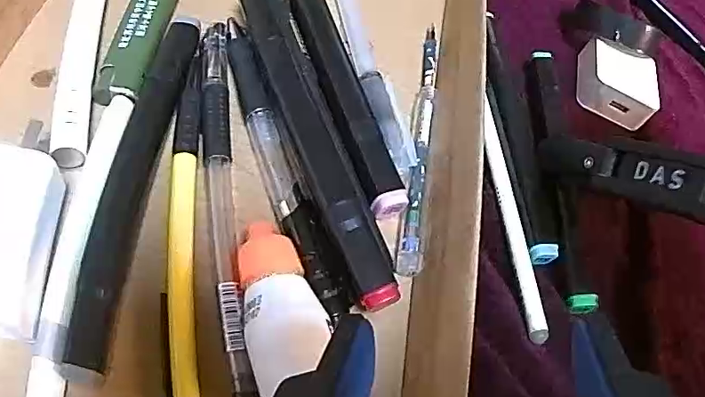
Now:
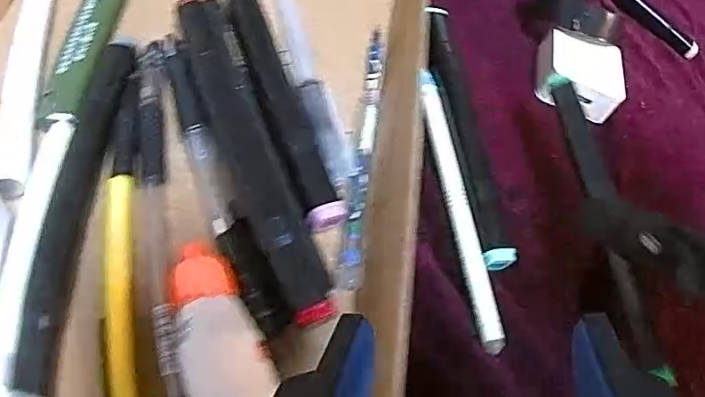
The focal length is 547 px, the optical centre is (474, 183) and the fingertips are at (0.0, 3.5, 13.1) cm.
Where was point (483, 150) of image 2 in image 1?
[527, 150]
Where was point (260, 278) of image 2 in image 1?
[325, 260]
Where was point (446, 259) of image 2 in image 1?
[496, 251]
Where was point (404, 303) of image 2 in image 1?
[469, 289]
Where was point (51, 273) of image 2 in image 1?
[108, 246]
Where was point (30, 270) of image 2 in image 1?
[86, 241]
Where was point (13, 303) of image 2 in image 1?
[67, 275]
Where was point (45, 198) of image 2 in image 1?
[105, 171]
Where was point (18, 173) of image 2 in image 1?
[77, 143]
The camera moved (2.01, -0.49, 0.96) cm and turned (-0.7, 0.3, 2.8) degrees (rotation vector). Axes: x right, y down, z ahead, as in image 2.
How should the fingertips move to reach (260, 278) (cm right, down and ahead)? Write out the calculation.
Same point in image 1: (325, 260)
Lens distortion: too large to triangulate
Depth ≈ 16.6 cm
Right of the camera ≈ -7.0 cm
Down from the camera ≈ 3.1 cm
From the fingertips = (right, down, depth) − fingertips = (-7.0, 3.1, 16.6) − (0.0, 3.5, 13.1) = (-7.0, -0.4, 3.5) cm
Between the fingers? no
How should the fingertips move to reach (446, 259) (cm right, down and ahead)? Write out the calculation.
Same point in image 1: (496, 251)
Lens distortion: small
Without the rotation = (496, 251) rotated by (0.7, -0.3, -2.8) degrees = (496, 243)
Disparity in x = 496 − 446 = 50 px
Pixels from centre = 496 − 474 = 22 px
Depth = (focal length × move right − pixels from centre × move ahead) ÷ disparity = (547 × 2.01 − 22 × 0.96) ÷ 50 = (1099.47 − 21.12) ÷ 50 = 1078.35 ÷ 50 = 21.6 cm
Right of the camera = (x − centre x) × depth ÷ focal length = (446 − 474) × 21.6 ÷ 547 = -1.1 cm
Down from the camera = (y − centre y) × depth ÷ focal length = (259 − 183) × 21.6 ÷ 547 = 3.0 cm
From the fingertips = (right, down, depth) − fingertips = (-1.1, 3.0, 21.6) − (0.0, 3.5, 13.1) = (-1.1, -0.5, 8.5) cm
Between the fingers? no
